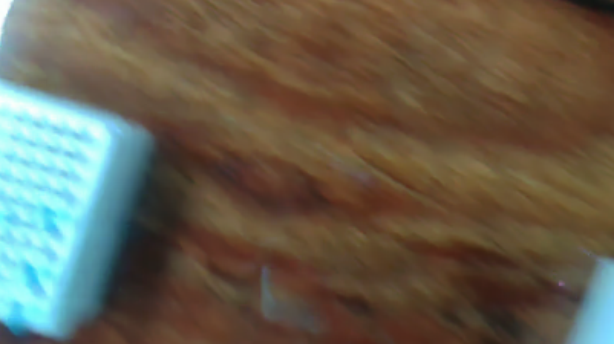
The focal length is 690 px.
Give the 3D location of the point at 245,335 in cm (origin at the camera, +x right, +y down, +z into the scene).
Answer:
(-3.7, 9.9, 41.2)

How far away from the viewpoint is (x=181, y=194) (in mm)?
412

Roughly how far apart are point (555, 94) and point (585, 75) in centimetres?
2.0

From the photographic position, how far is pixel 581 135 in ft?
1.306

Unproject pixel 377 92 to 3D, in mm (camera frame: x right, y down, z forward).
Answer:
(41, -46, 403)

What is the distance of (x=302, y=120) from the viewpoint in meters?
0.406

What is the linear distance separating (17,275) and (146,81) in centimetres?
13.1

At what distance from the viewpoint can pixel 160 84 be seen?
1.346ft

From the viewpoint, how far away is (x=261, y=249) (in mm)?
410

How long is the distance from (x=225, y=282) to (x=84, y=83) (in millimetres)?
144

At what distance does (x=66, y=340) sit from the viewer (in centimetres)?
41.8

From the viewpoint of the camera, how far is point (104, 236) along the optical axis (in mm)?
389

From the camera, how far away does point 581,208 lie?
1.310 feet

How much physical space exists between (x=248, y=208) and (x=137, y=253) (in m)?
0.073

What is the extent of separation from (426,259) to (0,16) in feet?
0.946

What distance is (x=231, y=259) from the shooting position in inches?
16.19

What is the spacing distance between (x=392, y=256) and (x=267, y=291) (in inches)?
3.06

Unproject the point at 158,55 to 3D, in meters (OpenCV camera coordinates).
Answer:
(-0.087, -0.068, 0.410)
